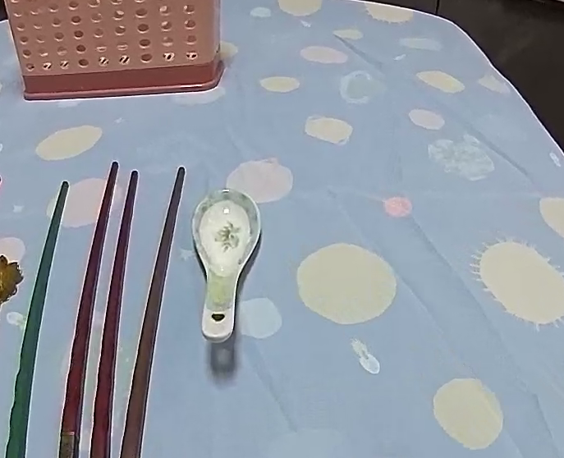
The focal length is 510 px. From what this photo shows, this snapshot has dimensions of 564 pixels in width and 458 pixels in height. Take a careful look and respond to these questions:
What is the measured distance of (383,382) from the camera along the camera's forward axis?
216 millimetres

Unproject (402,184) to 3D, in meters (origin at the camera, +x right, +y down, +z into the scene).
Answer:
(0.078, -0.031, 0.327)

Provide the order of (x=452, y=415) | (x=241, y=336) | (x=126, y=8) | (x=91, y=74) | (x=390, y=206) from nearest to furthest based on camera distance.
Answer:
(x=452, y=415), (x=241, y=336), (x=390, y=206), (x=126, y=8), (x=91, y=74)

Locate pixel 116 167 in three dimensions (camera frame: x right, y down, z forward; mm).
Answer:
(-111, -45, 332)

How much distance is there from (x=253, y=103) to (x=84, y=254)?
192mm

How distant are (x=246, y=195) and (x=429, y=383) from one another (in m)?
0.144

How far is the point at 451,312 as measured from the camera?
24.8 cm

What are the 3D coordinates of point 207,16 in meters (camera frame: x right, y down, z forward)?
(-0.059, -0.177, 0.391)

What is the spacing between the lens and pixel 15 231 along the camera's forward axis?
0.288 m

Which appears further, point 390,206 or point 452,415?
point 390,206

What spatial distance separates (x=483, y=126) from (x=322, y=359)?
0.276 metres

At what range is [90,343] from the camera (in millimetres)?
226

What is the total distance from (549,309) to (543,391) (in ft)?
0.189

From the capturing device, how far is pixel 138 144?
0.356m

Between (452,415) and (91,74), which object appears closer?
(452,415)

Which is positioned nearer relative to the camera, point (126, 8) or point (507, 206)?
point (507, 206)

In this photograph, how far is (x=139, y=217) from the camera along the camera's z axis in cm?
29.4

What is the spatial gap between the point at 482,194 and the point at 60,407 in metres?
0.284

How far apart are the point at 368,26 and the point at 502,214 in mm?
334

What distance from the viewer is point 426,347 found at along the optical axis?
23.1 cm

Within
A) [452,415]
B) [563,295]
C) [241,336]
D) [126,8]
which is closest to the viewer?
[452,415]

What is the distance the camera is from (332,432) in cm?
19.6

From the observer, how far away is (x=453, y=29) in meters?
0.595
